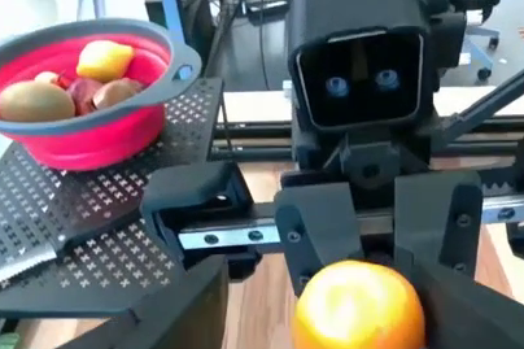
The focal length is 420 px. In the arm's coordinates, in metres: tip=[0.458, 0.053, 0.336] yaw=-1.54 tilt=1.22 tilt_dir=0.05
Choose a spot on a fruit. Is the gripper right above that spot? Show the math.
Fruit: at (361, 327)
Going straight down, the gripper lands at: (325, 284)
Gap right in the image: about 0.006 m
Gap up in the image: about -0.019 m
Image right, in the arm's axes = (cos(yaw), sin(yaw)) = (cos(-1.54), sin(-1.54)) = (0.031, -1.000)
Image up, in the arm's axes = (-sin(yaw), cos(yaw)) = (1.000, 0.031)
Move = gap right * image right + gap up * image up = 0.006 * (0.031, -1.000) + (-0.019) * (1.000, 0.031) = (-0.019, -0.007) m
New position = tip + move = (0.458, 0.053) + (-0.019, -0.007) = (0.439, 0.046) m
Length of the move = sqrt((-0.019)^2 + (-0.007)^2) = 0.02025 m
Lined up (within 0.02 m)? 0.02025 >= 0.02, so no
